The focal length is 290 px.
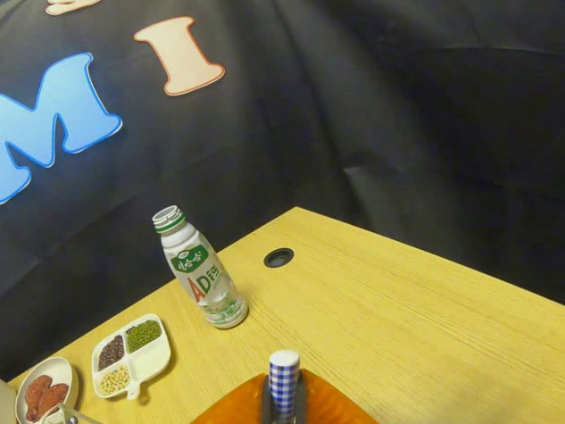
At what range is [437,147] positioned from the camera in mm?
639

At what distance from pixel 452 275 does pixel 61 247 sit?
74.6 cm

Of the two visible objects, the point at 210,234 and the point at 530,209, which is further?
the point at 210,234

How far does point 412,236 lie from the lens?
805mm

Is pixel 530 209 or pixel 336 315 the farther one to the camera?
pixel 530 209

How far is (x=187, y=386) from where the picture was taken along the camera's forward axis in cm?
28.4

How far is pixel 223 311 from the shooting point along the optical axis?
353 millimetres

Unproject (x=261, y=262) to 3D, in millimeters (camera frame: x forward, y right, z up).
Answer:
(514, -39, -103)

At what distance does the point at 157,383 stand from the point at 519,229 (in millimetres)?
803

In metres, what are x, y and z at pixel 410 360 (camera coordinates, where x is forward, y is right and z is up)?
(0.234, 0.129, -0.163)

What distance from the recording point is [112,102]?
57.9 cm

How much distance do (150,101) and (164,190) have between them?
270mm

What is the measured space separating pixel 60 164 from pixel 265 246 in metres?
0.519

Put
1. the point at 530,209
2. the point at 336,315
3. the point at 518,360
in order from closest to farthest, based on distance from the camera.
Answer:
the point at 518,360, the point at 336,315, the point at 530,209

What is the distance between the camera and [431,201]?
2.330 ft

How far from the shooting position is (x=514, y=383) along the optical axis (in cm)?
15.6

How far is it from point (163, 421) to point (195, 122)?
2.375 ft

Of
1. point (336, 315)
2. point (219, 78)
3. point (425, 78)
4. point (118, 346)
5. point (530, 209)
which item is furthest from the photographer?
point (219, 78)

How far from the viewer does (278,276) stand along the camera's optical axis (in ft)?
1.499

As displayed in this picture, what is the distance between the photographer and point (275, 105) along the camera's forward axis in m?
0.827

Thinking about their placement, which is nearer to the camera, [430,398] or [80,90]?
[430,398]

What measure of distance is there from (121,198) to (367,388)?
64.4 cm

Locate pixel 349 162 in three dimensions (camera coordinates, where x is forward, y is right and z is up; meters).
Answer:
(0.869, 0.201, 0.180)
